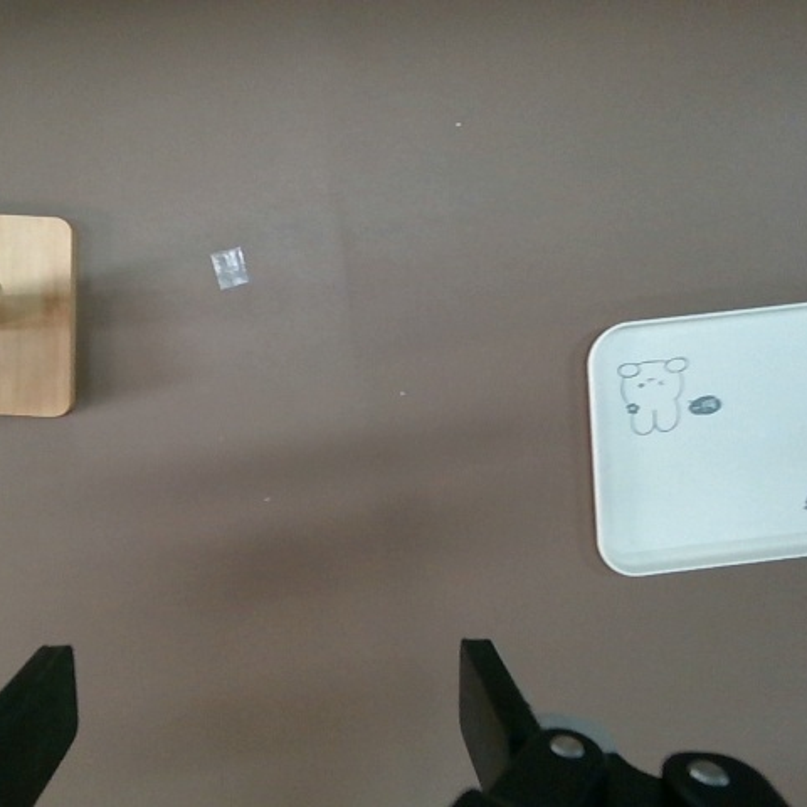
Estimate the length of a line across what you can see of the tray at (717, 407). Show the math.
Actual size ≈ 21.8 cm
Opposite edges: (709, 315), (736, 562)
Size in pixels = √((736 - 709)² + (562 - 315)²) = 248 px
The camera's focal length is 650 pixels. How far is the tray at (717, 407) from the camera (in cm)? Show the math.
Distance = focal length · actual size / size in pixels = 650 · 21.8 / 248 = 57.1 cm
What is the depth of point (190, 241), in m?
0.522
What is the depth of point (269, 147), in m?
0.515
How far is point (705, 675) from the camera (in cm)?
57.9
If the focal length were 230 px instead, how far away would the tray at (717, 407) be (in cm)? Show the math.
Distance = focal length · actual size / size in pixels = 230 · 21.8 / 248 = 20.2 cm
